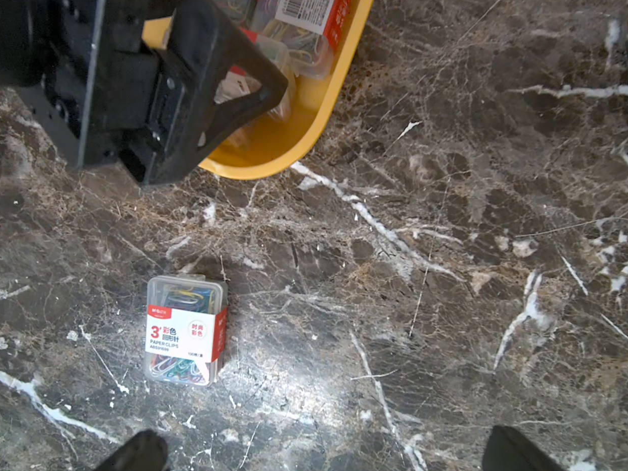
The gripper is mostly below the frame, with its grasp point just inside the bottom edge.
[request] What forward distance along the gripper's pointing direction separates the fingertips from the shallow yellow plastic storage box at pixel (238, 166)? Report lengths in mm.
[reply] 116 mm
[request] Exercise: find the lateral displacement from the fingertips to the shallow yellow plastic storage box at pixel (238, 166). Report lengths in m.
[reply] 0.048 m left
